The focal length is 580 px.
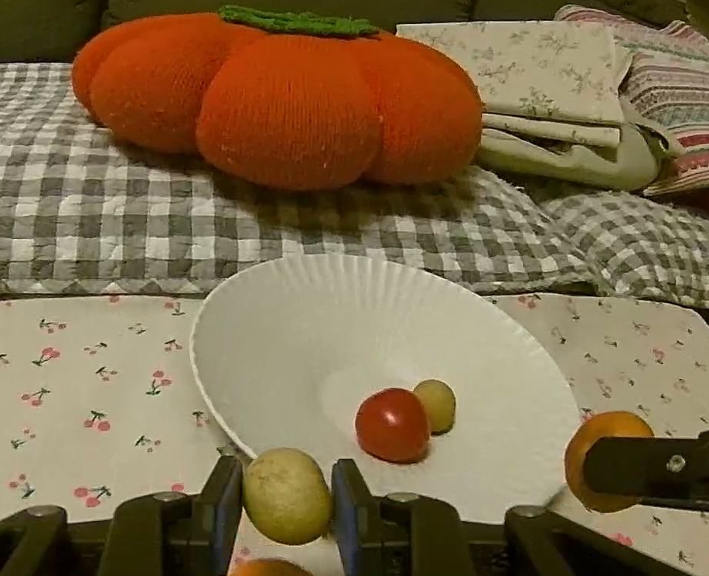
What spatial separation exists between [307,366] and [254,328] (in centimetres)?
3.6

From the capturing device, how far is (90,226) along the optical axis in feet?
1.135

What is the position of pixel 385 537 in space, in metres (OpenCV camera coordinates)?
(0.006, 0.045, 0.098)

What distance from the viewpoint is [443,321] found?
0.358 meters

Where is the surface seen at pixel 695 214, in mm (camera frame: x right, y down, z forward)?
(435, -100, 636)

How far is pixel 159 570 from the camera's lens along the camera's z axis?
0.238 ft

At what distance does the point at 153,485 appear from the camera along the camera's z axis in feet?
0.778

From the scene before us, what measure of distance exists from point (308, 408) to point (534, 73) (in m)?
0.529

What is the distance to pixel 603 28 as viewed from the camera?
652mm

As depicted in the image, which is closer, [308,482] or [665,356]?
[308,482]

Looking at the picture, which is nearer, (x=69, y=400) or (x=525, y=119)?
(x=69, y=400)

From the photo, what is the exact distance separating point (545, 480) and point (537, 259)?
0.798 ft

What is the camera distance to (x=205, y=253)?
14.39 inches

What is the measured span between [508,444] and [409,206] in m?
0.224

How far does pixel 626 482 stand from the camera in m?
0.138

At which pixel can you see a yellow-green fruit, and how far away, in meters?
(286, 495), 0.130 meters

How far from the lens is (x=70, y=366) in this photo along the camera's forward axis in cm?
29.2

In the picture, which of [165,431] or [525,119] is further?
[525,119]
